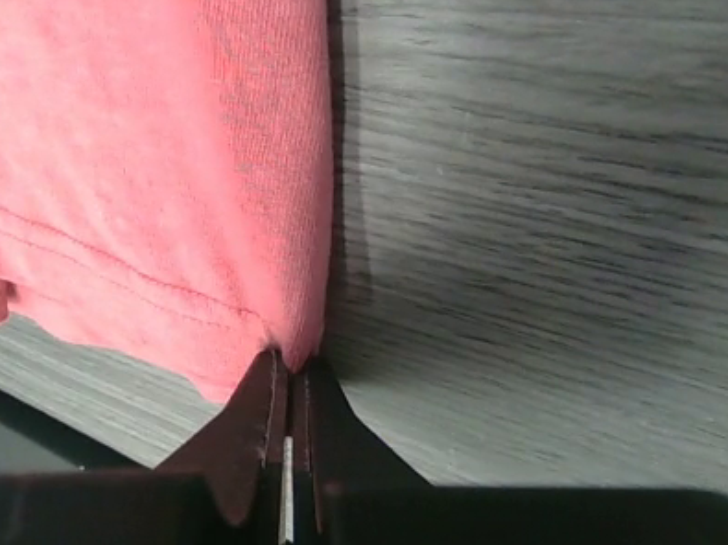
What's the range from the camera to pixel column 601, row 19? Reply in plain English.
In camera coordinates, pixel column 601, row 19 has a depth of 0.090 meters.
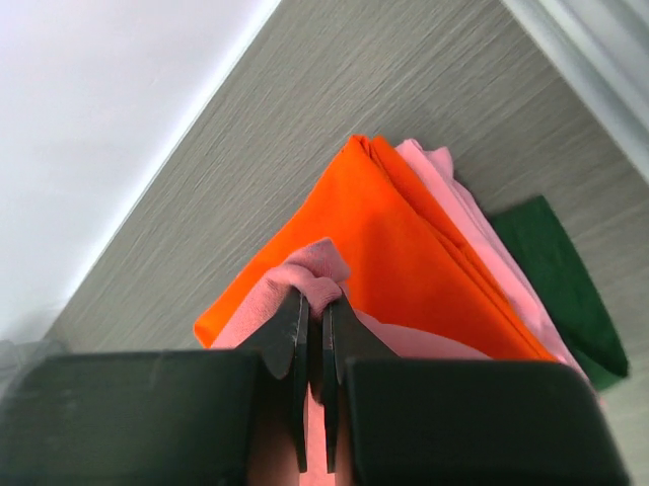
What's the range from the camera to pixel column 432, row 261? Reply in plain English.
In camera coordinates, pixel column 432, row 261 has a depth of 0.225 meters.
